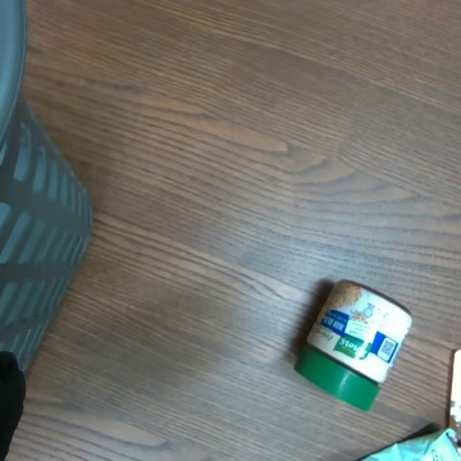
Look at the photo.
Is the breadth of the jar seen at (348, 354) smaller than 4 centimeters?
=> No.
For this image, determine the depth of the jar seen at (348, 354). In centimeters, please.
=> 30.6 centimeters.
